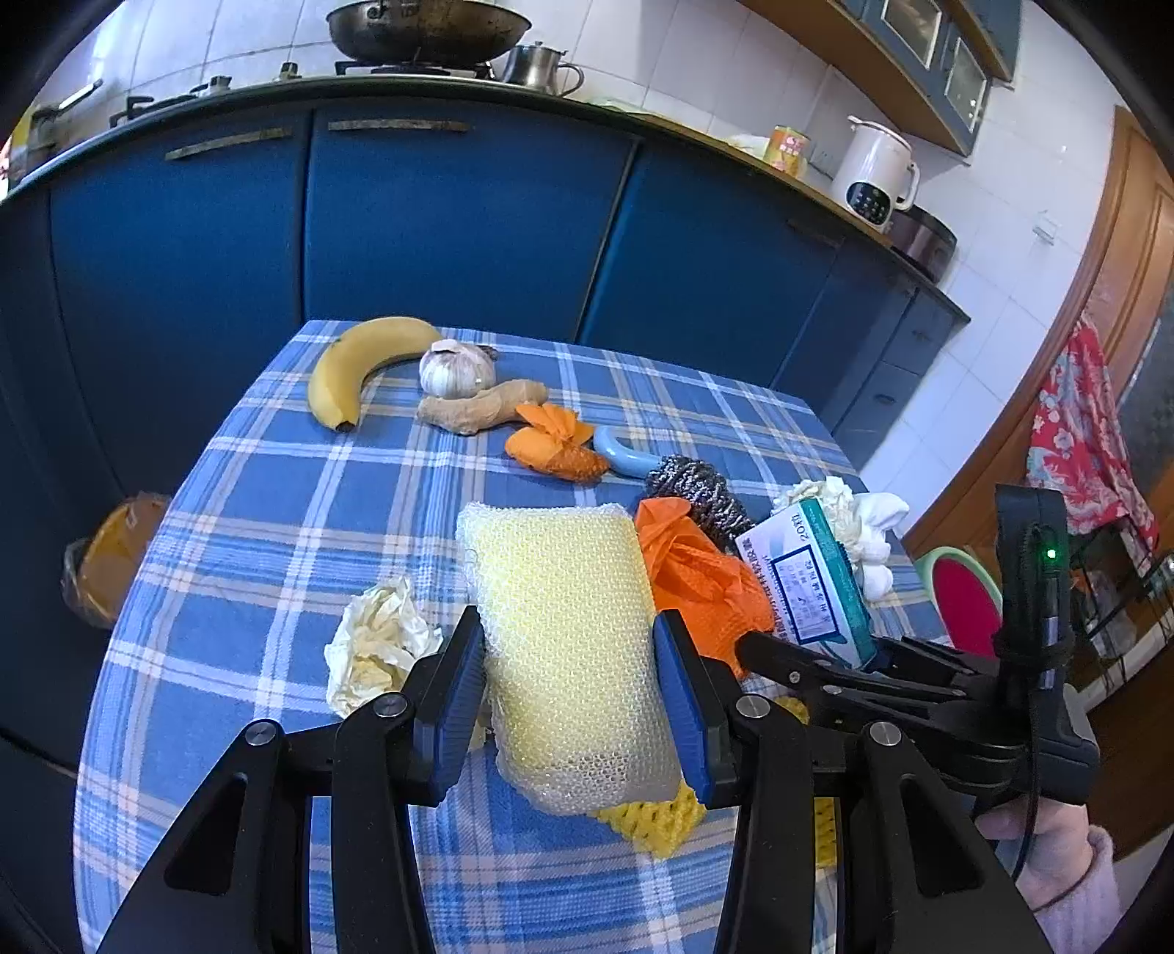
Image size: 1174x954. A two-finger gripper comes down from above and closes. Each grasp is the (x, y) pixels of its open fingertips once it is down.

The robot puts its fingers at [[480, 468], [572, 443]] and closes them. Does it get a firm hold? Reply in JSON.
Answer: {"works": false, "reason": "blocked"}

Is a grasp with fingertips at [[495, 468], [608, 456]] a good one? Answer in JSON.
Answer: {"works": false, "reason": "slips"}

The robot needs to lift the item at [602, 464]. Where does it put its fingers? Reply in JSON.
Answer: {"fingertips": [[484, 448], [621, 486]]}

